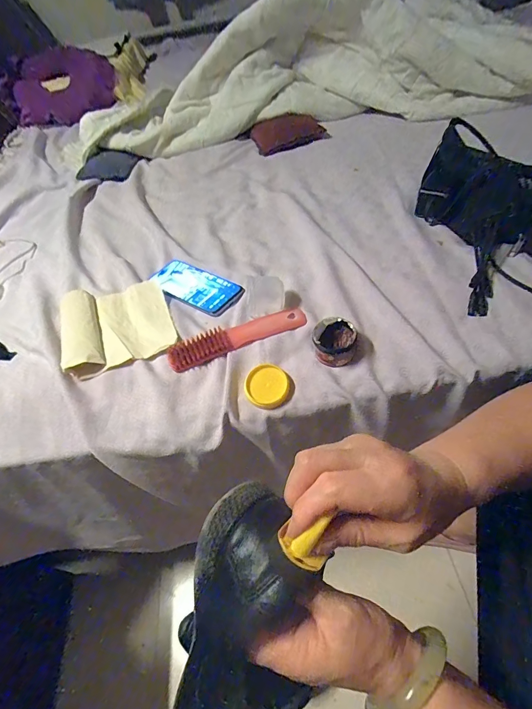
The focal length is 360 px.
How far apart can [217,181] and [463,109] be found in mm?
625

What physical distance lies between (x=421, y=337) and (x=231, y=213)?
465 millimetres

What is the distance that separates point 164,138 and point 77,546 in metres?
0.918

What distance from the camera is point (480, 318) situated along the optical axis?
47.6cm

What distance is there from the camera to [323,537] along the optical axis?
20.4 centimetres

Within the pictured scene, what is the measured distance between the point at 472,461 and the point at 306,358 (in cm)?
25.1

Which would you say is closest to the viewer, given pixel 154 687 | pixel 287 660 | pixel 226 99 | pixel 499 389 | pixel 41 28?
pixel 287 660

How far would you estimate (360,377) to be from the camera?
447 mm

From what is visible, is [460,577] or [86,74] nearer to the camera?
[460,577]

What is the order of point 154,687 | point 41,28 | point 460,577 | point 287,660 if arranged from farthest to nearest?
point 41,28, point 154,687, point 460,577, point 287,660

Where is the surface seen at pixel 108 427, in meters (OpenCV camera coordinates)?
(-0.195, 0.092, 0.451)

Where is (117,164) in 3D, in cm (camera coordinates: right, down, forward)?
(-35.4, -44.8, 91.4)

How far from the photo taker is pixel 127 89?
4.387ft

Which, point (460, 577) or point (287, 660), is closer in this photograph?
point (287, 660)

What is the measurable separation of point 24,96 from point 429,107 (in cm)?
121.1

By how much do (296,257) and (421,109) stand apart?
646 mm

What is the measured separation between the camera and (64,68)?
4.132 feet

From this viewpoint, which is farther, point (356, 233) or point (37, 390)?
point (356, 233)

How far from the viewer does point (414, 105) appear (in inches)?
36.42

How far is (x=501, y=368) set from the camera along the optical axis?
0.431 m

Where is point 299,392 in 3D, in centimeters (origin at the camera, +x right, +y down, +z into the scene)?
(4.3, 4.9, 44.8)

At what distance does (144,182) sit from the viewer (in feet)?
2.933

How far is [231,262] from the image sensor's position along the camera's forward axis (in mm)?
619
